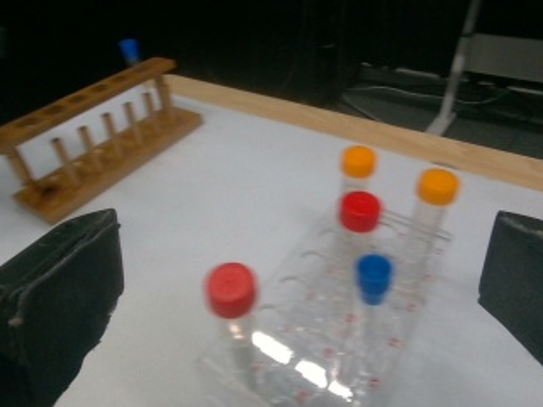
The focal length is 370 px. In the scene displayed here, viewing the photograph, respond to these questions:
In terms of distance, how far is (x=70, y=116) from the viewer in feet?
1.247

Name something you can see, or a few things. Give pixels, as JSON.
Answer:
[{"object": "clear rack", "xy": [328, 338]}]

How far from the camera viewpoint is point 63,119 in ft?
1.232

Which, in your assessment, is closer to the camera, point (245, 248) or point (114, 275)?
point (114, 275)

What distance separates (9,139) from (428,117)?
177.1 cm

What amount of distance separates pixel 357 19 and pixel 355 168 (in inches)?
70.93

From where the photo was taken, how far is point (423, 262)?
0.730 ft

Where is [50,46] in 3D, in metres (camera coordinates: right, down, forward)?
(-0.620, -0.440, 1.009)

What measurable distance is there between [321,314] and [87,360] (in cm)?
17.5

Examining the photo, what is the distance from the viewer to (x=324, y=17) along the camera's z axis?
5.107ft

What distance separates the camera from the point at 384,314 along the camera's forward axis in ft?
0.647

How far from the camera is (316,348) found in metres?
0.185

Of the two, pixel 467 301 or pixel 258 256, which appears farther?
pixel 258 256

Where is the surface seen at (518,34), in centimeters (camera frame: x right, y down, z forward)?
(112.8, -77.2, 170.0)

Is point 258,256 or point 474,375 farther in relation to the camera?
point 258,256

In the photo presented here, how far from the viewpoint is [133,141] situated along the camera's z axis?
454 millimetres

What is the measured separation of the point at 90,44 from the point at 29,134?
0.956 m

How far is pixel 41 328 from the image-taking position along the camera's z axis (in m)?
0.060
